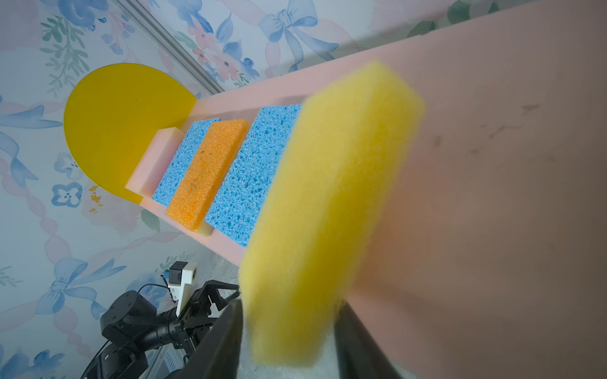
Distance between end-effector fingertips and the orange sponge @ (226, 135)?
0.180 metres
Distance between end-effector fingertips and the blue sponge @ (232, 213)?
0.098 metres
Distance between end-effector fingertips and the pink sponge @ (150, 169)?
0.283 metres
